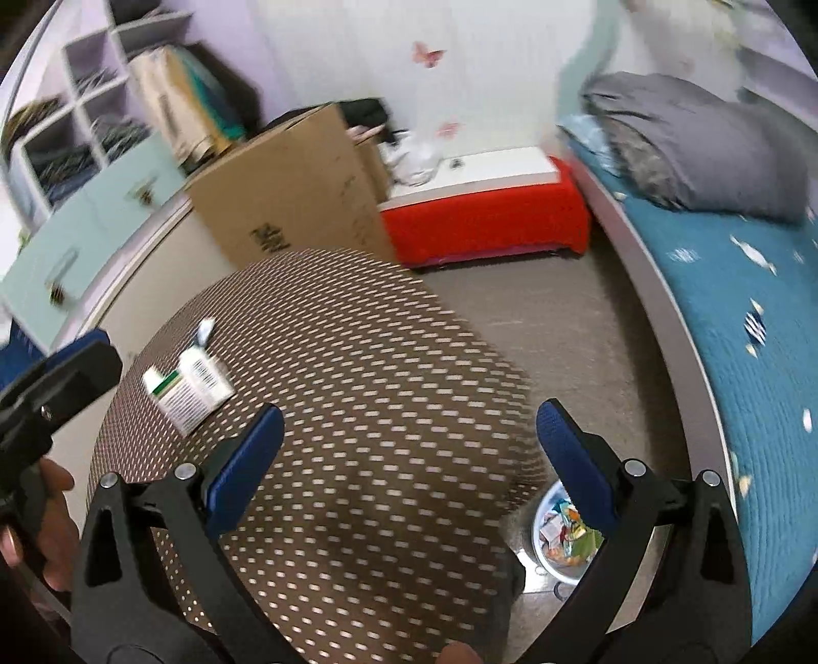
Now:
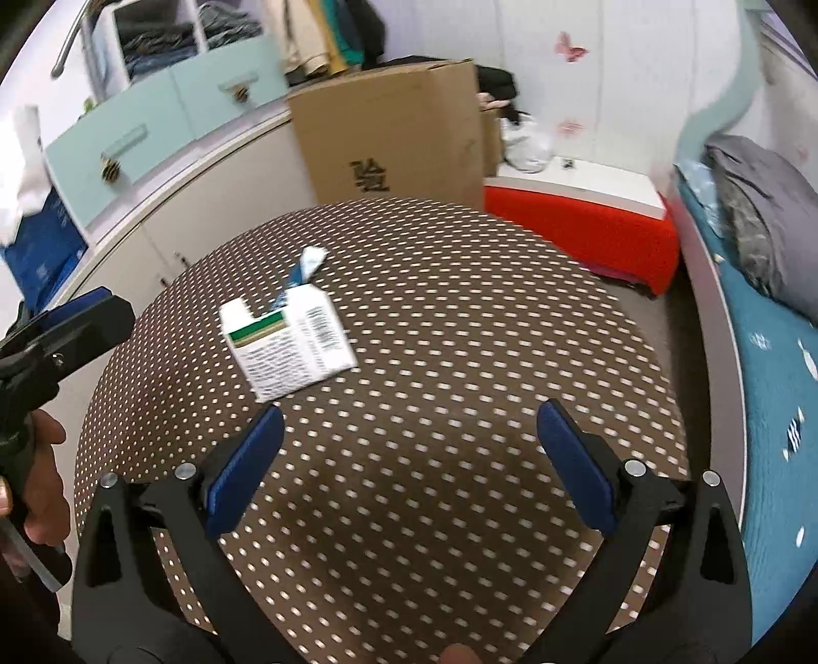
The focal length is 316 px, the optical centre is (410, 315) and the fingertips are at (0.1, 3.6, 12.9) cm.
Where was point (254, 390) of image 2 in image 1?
[177, 426]
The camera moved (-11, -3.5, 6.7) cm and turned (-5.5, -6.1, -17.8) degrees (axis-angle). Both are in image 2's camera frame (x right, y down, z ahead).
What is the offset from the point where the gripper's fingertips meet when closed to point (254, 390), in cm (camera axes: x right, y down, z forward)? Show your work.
In image 1: (177, 426)
Lens distortion: too large to triangulate
Estimated depth: about 19.3 cm
Right of the camera: about -10.7 cm
Down from the camera: about 5.2 cm
From the fingertips = (right, down, depth) - fingertips = (-10.7, 5.2, 19.3) - (0.1, 3.6, 12.9) = (-10.8, 1.6, 6.4) cm
Would the fingertips close on that exact spot? no
